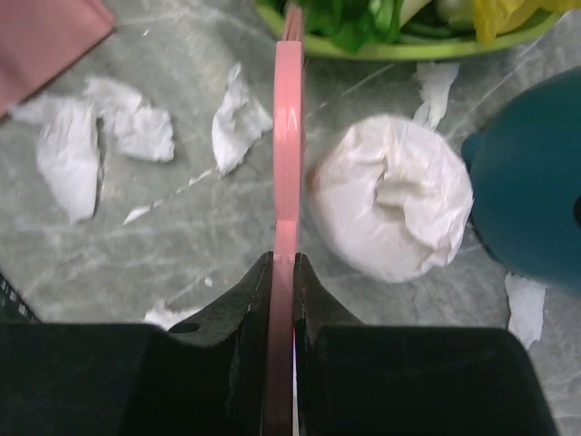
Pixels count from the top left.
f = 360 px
Tell me how wide the white tissue roll at (390, 191) is. around 10.1 cm
Figure out whether the white paper scrap at (241, 122) or the pink brush at (289, 135) is nearer the camera. the pink brush
distance camera the white tissue roll at (390, 191) around 24.1 cm
How long would a straight line from the pink dustpan at (45, 34) to the white tissue roll at (390, 191) be? around 29.5 cm
